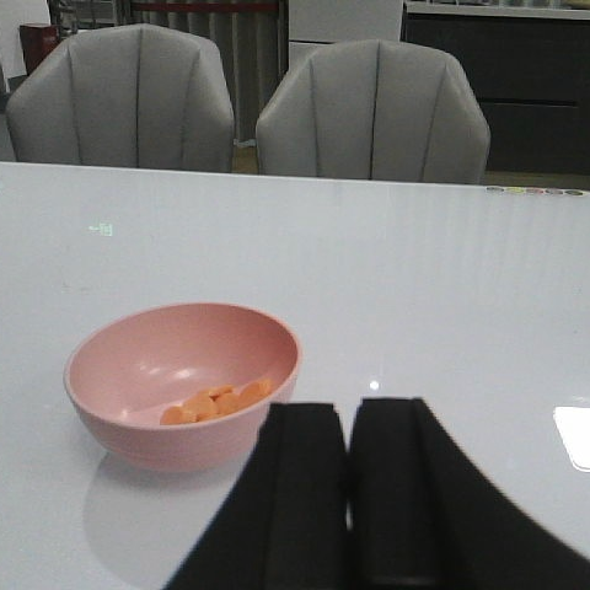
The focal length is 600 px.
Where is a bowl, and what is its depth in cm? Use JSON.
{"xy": [155, 357], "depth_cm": 39.6}
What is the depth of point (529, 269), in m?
0.633
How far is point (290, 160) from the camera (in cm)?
124.6
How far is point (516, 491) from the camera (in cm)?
35.0
